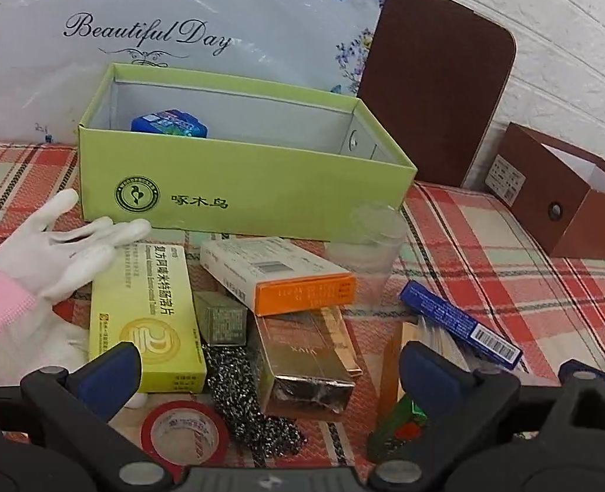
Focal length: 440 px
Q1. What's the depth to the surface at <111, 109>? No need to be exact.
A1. Close to 400 mm.

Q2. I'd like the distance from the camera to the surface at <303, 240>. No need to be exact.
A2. The depth is 399 mm.

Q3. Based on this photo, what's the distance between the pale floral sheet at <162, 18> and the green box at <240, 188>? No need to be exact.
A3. About 206 mm.

